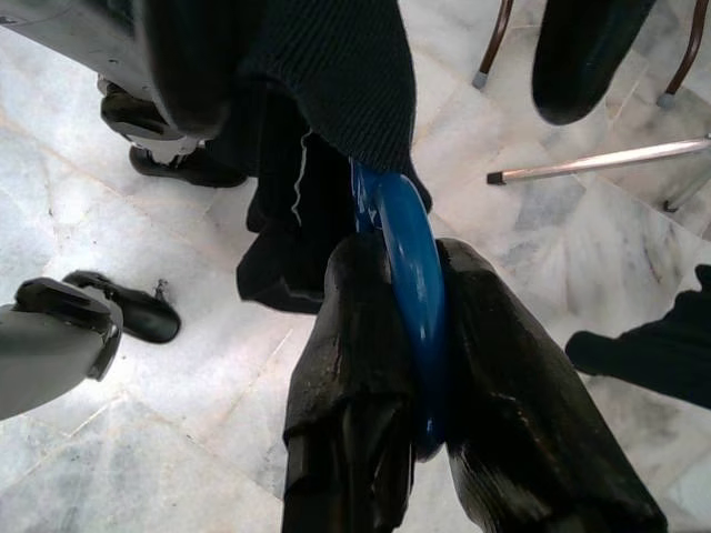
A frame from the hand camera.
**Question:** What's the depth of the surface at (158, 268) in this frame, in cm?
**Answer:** 74.1

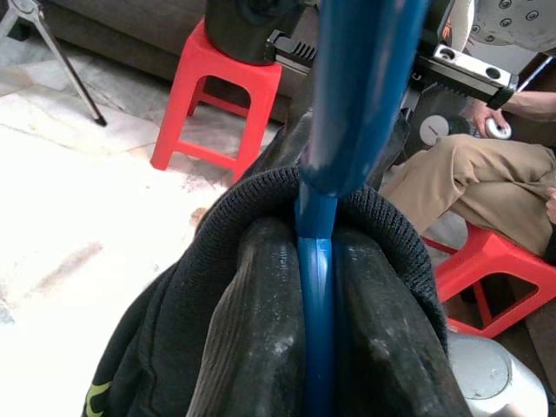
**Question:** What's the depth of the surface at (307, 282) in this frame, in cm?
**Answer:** 7.0

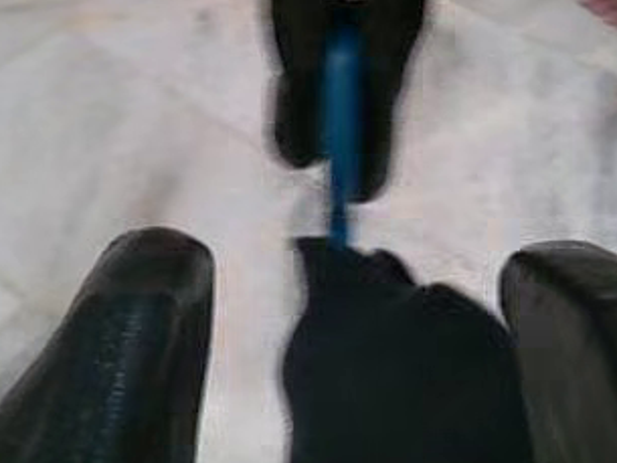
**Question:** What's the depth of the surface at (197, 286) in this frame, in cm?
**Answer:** 8.4

